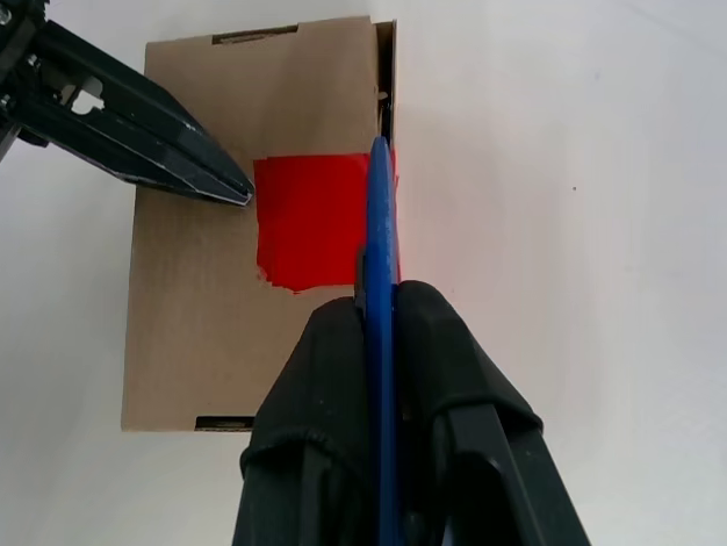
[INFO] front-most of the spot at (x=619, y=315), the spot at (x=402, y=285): the spot at (x=402, y=285)
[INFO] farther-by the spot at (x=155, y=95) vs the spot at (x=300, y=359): 7.0 cm
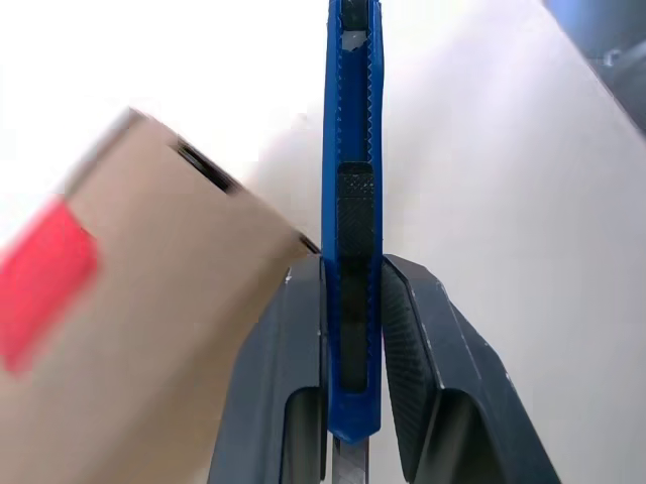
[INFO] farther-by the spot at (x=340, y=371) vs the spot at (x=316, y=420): 3.0 cm
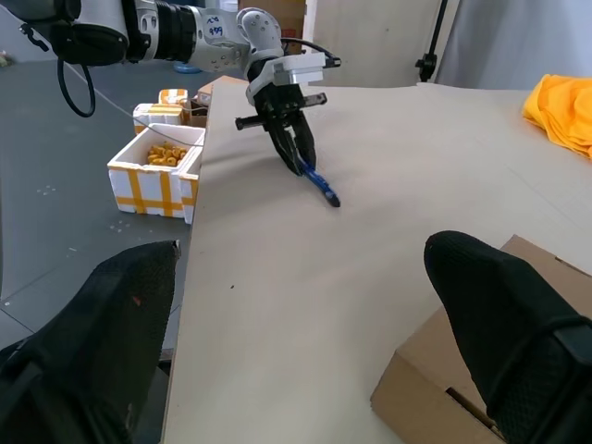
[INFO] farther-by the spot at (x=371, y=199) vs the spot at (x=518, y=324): 33.3 cm
